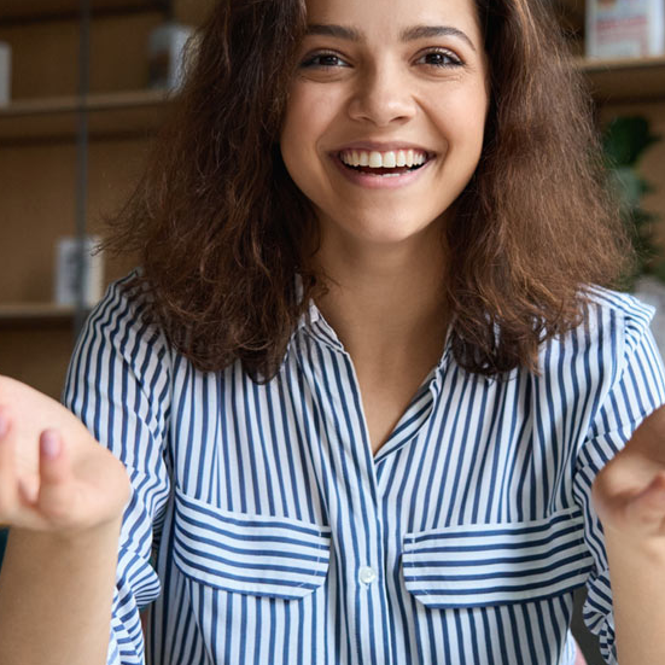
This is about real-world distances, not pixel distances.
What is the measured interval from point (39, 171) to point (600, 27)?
5.62 feet

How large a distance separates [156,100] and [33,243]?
0.74 metres

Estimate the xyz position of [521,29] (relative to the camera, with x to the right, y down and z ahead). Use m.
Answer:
(0.17, -0.27, 1.15)

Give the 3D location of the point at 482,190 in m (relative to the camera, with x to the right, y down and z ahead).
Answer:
(0.13, -0.13, 1.18)

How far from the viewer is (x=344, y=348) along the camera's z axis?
117 centimetres

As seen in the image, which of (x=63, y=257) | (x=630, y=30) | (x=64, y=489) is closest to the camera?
(x=64, y=489)

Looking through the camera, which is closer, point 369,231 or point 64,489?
point 64,489

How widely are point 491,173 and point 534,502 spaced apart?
0.29 meters

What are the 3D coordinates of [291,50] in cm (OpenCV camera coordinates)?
(-3, -24, 111)

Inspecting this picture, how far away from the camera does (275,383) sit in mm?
1168

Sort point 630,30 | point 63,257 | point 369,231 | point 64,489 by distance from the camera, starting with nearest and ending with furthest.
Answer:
point 64,489, point 369,231, point 630,30, point 63,257

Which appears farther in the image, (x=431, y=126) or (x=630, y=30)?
(x=630, y=30)

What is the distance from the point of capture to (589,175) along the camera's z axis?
1291 mm

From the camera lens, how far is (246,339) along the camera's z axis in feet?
3.77

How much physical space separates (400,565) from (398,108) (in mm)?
377

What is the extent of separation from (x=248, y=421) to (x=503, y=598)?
26 cm

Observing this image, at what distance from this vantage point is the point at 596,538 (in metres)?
1.03

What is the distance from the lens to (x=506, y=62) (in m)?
1.16

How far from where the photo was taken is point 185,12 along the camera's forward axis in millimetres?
3685

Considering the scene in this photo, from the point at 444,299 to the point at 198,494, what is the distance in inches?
10.9

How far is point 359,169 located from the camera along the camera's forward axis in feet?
3.62

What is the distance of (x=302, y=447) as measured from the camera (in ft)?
3.75

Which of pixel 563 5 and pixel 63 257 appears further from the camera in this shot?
pixel 63 257
